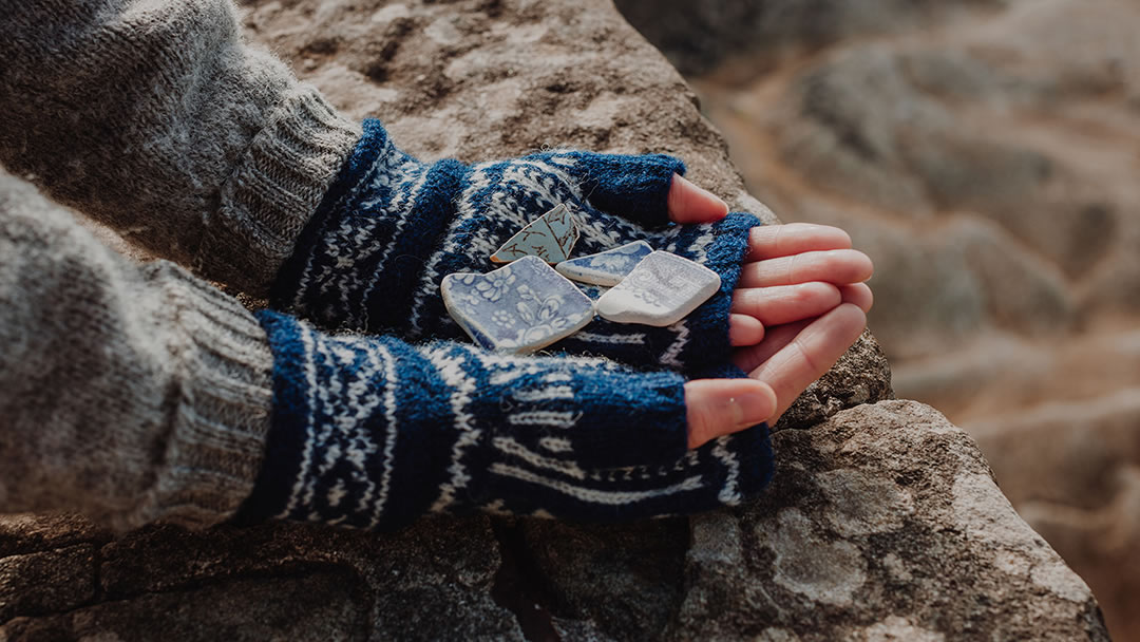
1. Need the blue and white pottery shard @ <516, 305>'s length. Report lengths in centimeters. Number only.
6.0
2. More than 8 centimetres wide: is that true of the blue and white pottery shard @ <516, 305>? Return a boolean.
False
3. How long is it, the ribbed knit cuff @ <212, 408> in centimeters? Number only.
8.1
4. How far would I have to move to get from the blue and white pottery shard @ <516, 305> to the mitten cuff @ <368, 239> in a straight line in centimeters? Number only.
6.7
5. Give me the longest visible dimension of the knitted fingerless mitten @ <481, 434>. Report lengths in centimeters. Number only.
18.1
